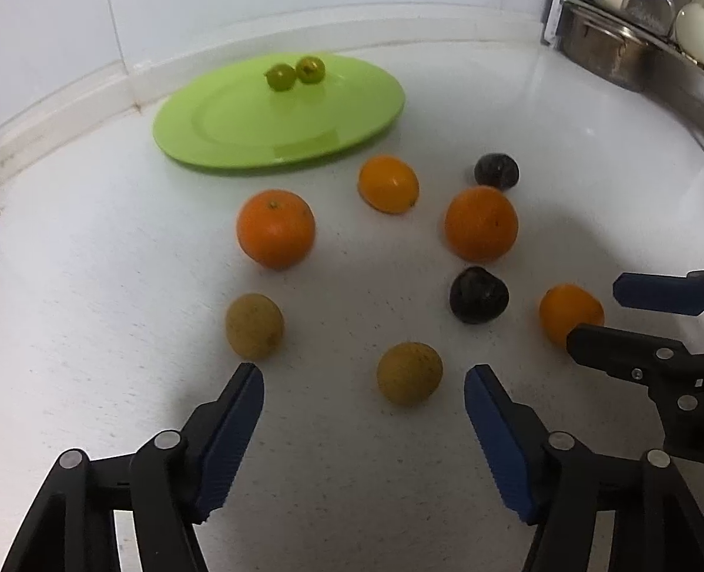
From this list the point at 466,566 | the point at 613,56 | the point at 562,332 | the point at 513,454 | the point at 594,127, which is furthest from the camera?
the point at 613,56

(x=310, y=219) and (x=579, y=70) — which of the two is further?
(x=579, y=70)

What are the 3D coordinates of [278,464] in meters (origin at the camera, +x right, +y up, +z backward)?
(-0.030, -0.072, -0.130)

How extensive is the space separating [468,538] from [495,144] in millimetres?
277

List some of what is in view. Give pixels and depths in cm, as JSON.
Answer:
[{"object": "green plate", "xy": [227, 125], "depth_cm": 26.6}, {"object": "tan fruit", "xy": [409, 373], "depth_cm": 13.3}]

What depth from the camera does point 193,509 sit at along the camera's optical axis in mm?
59

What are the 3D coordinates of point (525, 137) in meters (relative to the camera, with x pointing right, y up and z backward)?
(0.155, 0.133, -0.278)

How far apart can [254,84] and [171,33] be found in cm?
12.3

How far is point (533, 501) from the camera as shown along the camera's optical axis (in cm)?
5.8

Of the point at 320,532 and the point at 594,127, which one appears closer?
the point at 320,532

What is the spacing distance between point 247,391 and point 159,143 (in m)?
0.22

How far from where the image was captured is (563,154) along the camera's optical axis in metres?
0.27

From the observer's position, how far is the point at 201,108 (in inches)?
11.02

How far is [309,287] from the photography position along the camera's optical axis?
0.18 metres

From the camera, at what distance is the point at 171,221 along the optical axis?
0.21 metres

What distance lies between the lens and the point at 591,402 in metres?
0.14

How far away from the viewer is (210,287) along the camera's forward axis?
0.18 meters

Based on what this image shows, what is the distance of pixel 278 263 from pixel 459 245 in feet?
0.30
